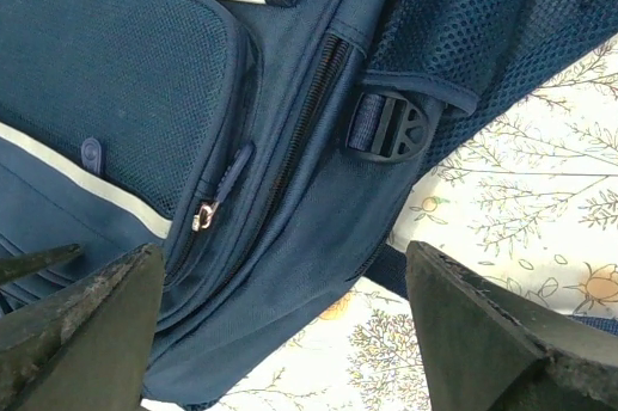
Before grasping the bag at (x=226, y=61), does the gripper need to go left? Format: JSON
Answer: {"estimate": true}
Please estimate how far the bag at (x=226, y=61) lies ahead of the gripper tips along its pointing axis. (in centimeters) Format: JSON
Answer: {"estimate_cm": 9.9}
